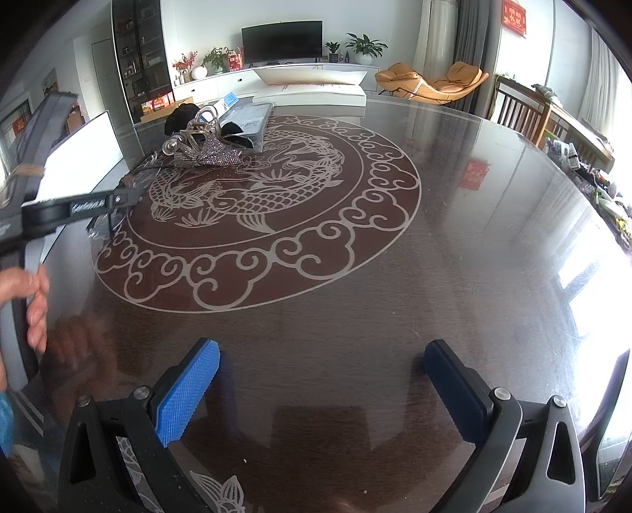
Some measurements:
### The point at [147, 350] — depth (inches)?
Along the camera's viewing axis, the point at [147, 350] is 4.5 inches out.

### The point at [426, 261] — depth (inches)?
Along the camera's viewing axis, the point at [426, 261] is 6.1 inches out.

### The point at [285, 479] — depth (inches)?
Along the camera's viewing axis, the point at [285, 479] is 3.2 inches out.

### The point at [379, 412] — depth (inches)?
Along the camera's viewing axis, the point at [379, 412] is 4.0 inches out.

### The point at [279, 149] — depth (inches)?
Along the camera's viewing axis, the point at [279, 149] is 9.9 inches out.

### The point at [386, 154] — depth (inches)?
Along the camera's viewing axis, the point at [386, 154] is 9.7 inches out.

